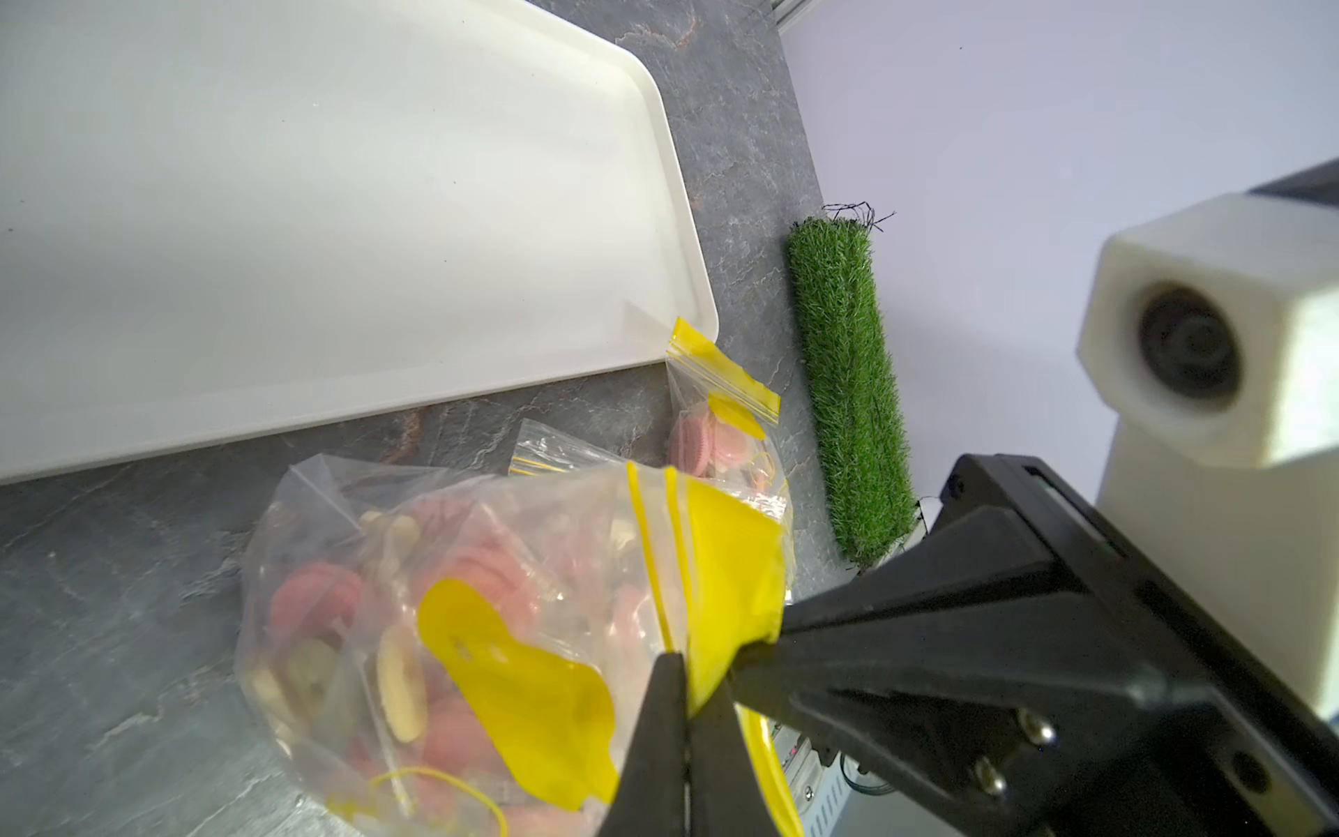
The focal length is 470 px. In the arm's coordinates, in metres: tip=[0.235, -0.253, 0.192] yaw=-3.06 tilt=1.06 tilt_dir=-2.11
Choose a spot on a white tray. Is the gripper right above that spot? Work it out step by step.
White tray: pixel (337, 207)
Going straight down, the gripper lands at: (612, 667)
Error right in the image: about -0.055 m
Error up in the image: about 0.172 m
Image right, in the arm's axes = (cos(yaw), sin(yaw)) = (cos(-3.06), sin(-3.06)) = (-0.997, -0.082)
Image up, in the arm's axes = (-sin(yaw), cos(yaw)) = (0.082, -0.997)
Move = error right * image right + error up * image up = -0.055 * (-0.997, -0.082) + 0.172 * (0.082, -0.997) = (0.069, -0.167) m
Goal = tip + move = (0.235, -0.253) + (0.069, -0.167) = (0.304, -0.420) m
Distance to move = sqrt(0.069^2 + (-0.167)^2) = 0.181 m
Lined up (within 0.02 m)? 0.181 >= 0.02, so no
